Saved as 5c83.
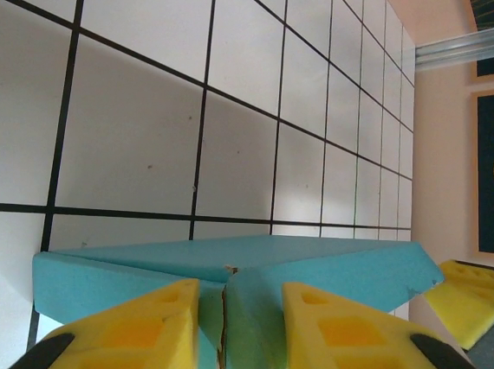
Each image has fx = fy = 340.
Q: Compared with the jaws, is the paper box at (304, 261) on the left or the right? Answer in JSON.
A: {"result": "right"}
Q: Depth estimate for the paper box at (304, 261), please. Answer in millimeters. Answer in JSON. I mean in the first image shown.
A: {"result_mm": 117}
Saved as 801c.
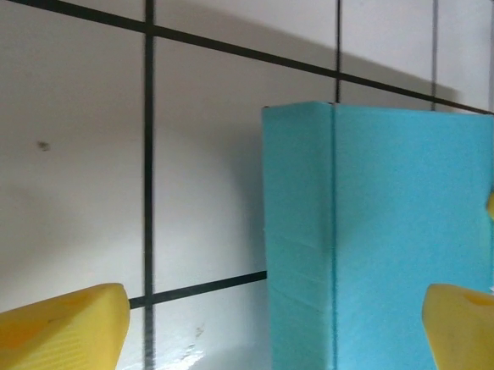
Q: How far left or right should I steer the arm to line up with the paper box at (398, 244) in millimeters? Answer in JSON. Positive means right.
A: {"right_mm": 55}
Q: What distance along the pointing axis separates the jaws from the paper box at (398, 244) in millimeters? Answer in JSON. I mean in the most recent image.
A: {"result_mm": 49}
